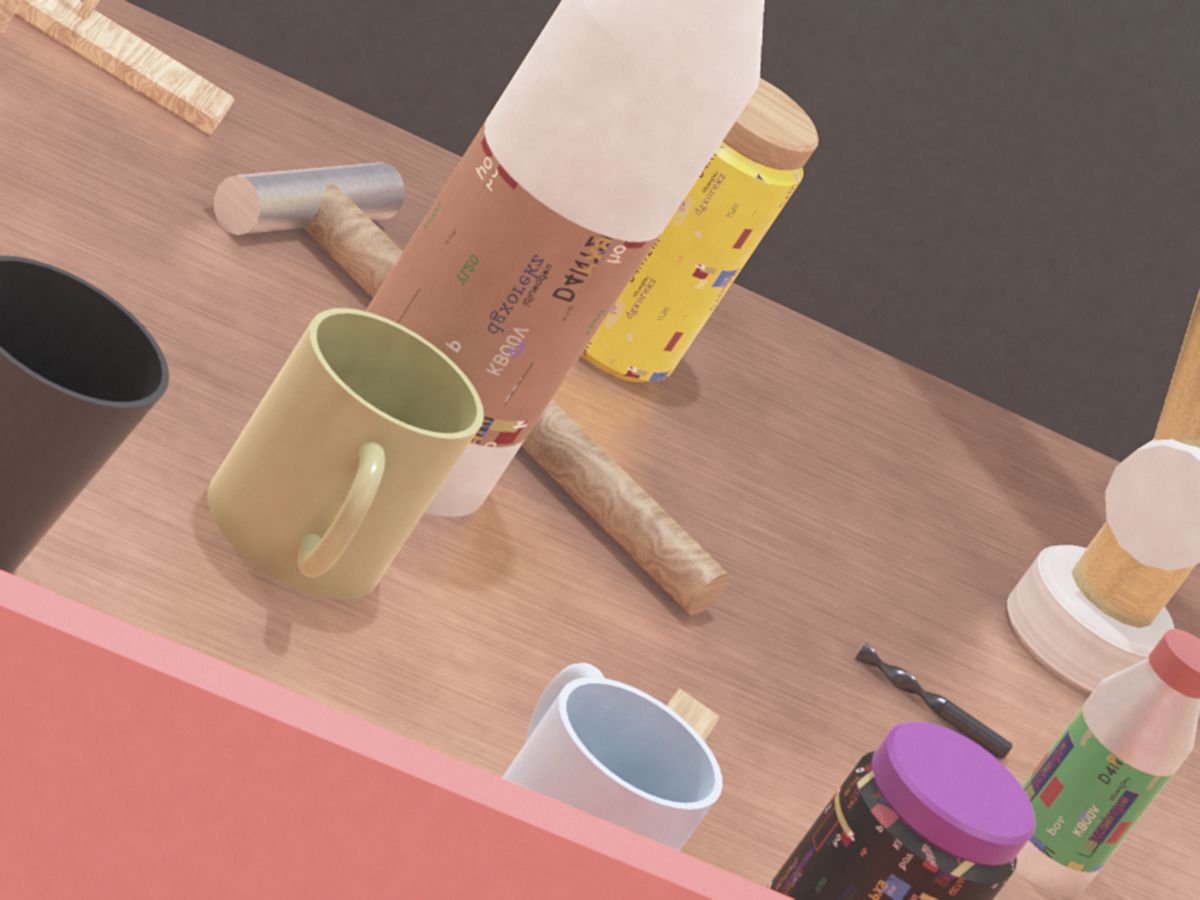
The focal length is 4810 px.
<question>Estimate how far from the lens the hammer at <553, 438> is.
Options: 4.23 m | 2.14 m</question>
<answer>2.14 m</answer>
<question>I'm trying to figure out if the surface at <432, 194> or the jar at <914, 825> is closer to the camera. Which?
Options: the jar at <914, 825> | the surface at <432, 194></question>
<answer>the jar at <914, 825></answer>
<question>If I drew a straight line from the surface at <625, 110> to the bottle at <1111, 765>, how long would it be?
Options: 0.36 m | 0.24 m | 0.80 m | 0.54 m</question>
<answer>0.36 m</answer>
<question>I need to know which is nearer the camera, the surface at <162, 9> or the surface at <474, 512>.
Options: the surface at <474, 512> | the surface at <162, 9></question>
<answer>the surface at <474, 512></answer>
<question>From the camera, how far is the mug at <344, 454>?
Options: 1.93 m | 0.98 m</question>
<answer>1.93 m</answer>
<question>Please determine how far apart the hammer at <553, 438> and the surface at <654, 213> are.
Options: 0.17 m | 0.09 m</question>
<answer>0.17 m</answer>
